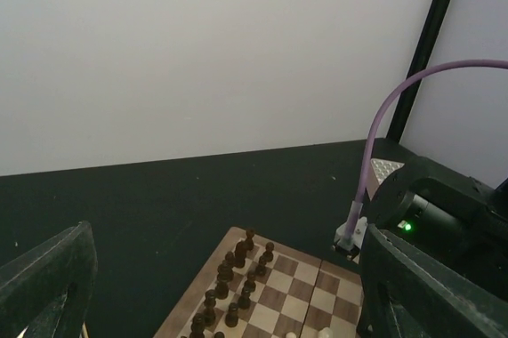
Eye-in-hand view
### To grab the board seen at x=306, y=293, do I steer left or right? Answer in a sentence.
The lateral correction needed for the board seen at x=306, y=293 is to the right.

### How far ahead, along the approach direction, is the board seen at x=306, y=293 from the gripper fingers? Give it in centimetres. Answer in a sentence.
The approach depth from the fingertips to the board seen at x=306, y=293 is about 23.9 centimeters.

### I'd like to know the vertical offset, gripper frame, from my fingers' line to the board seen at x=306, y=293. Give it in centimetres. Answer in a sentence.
Relative to where the jaws point in the wrist view, the board seen at x=306, y=293 is 31.5 centimeters down.

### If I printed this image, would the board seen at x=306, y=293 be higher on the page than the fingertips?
No.

